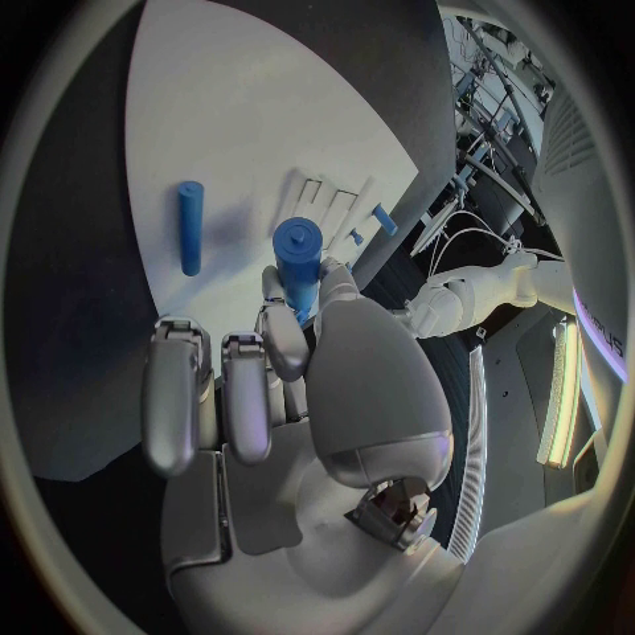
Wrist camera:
What's the straight distance from pixel column 204, row 229 over to pixel column 356, row 159, in centimeters? Return JSON.
Answer: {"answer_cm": 15.1}
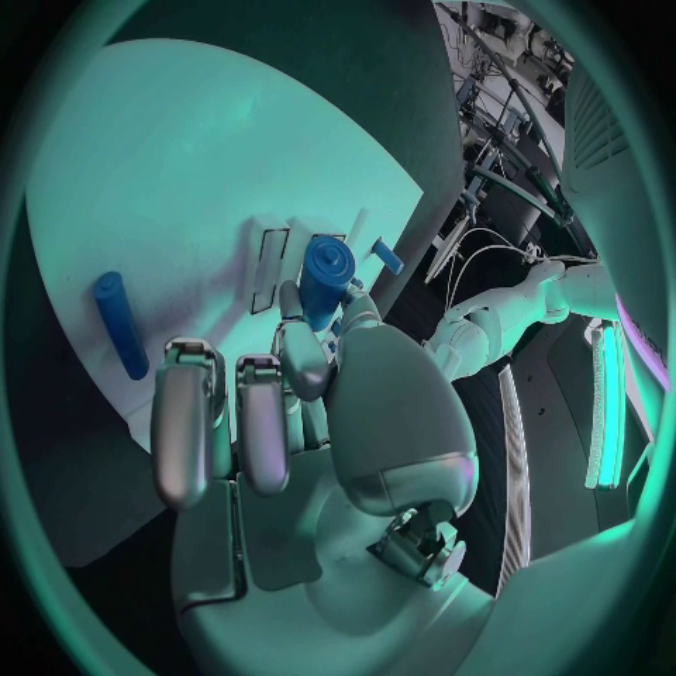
What's the straight distance from pixel column 199, row 244 over to pixel column 183, row 235, in centimeters? Return JSON.
Answer: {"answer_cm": 1.0}
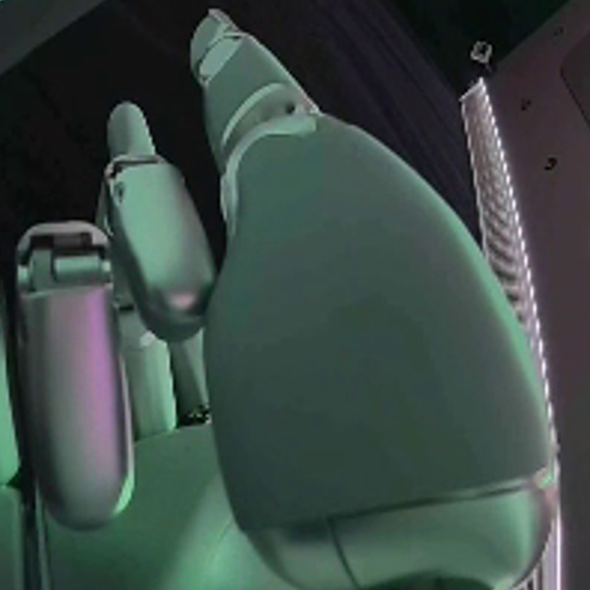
What's the straight distance from pixel column 454, row 43 over to pixel column 525, row 224, in centimeters? Return JSON.
Answer: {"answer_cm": 126.9}
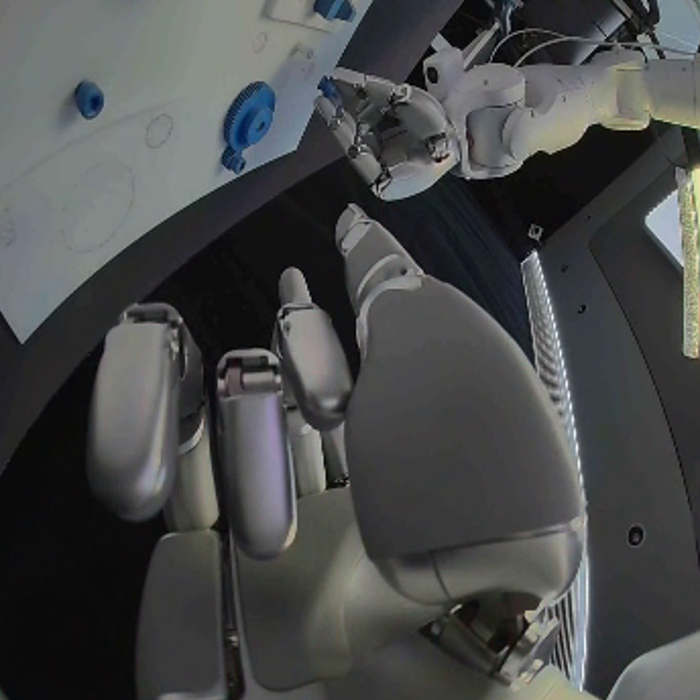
What's the straight distance from pixel column 572, row 184 over to pixel column 163, row 137, in centimeters? Return JSON.
Answer: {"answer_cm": 330.1}
